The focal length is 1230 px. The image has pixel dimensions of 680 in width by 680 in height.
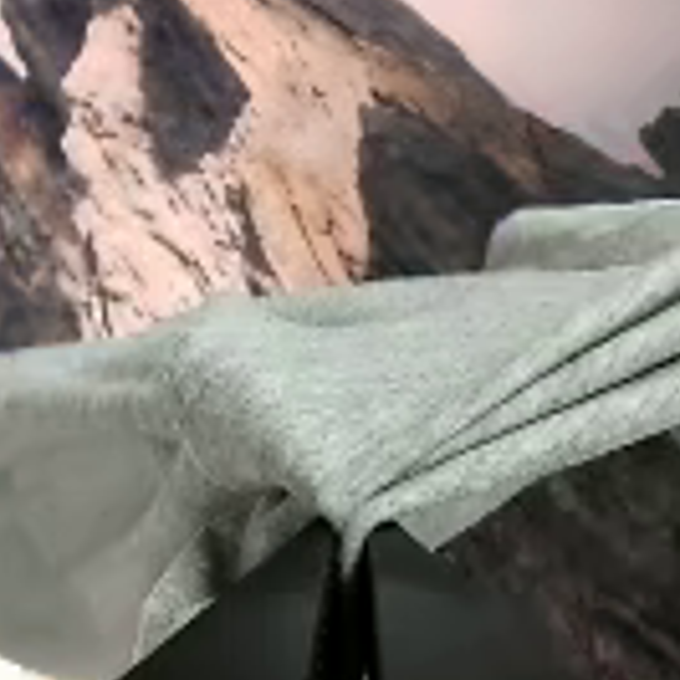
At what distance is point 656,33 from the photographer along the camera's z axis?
1.10 metres

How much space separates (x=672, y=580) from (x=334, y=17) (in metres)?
0.48

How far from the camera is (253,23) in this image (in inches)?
35.63

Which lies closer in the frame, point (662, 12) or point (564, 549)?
point (564, 549)

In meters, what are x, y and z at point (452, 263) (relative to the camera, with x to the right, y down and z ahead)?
(0.080, -0.054, 0.874)

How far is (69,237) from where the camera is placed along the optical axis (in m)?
0.75

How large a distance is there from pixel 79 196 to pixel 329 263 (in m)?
0.17

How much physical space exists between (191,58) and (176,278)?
0.600ft

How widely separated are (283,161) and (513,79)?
24.4 cm

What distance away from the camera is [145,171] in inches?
31.40

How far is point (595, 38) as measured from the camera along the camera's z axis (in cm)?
106.3

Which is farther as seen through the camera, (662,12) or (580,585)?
(662,12)

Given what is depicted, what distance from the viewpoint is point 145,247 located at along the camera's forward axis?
769 mm

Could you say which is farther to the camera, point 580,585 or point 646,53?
point 646,53

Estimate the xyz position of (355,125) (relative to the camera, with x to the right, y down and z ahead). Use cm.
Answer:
(1.1, -15.7, 90.4)

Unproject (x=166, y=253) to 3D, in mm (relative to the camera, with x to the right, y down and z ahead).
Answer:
(-109, -55, 776)

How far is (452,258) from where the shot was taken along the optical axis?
0.88 m

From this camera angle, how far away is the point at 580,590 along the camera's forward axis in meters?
0.75

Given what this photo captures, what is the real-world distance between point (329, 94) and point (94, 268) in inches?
9.99

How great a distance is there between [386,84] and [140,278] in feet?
0.94

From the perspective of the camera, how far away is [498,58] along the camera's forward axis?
100.3 centimetres
